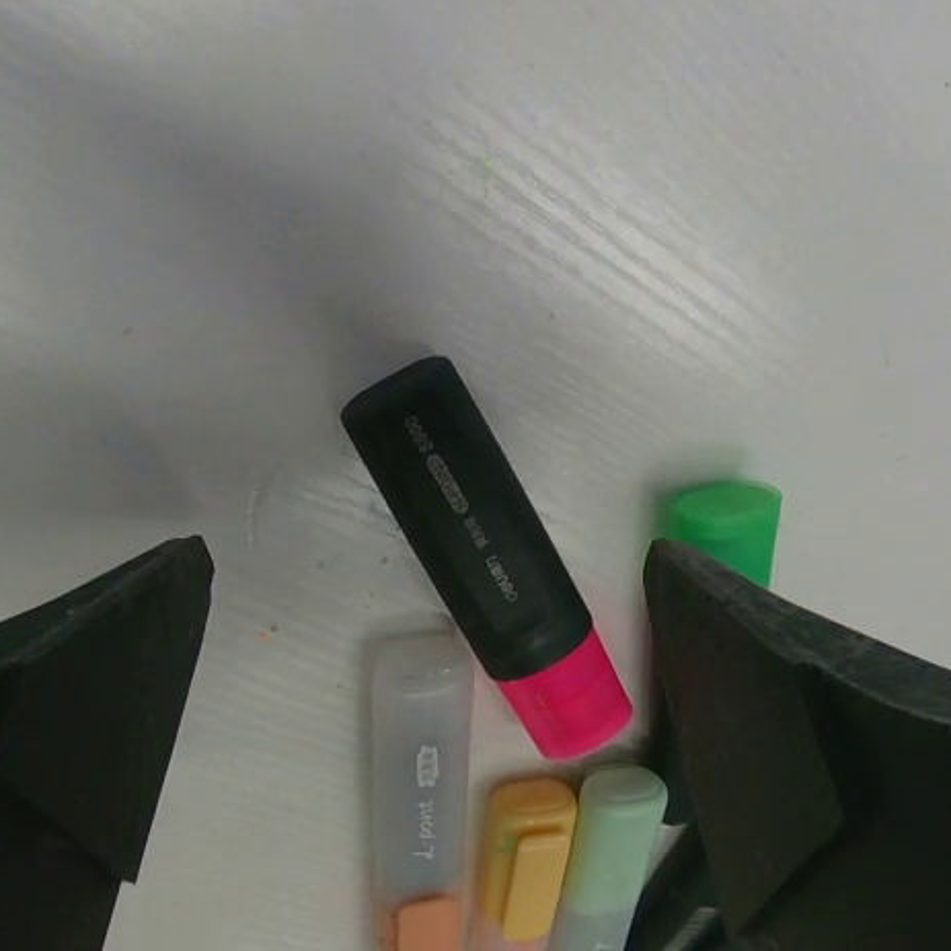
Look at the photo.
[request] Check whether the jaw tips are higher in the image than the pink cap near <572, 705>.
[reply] yes
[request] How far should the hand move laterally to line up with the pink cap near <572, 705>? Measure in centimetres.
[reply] right by 3.2 centimetres
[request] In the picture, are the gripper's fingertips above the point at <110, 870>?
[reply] yes
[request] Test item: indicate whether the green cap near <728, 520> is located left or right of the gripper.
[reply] right
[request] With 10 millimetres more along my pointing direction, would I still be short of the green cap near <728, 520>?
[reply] yes
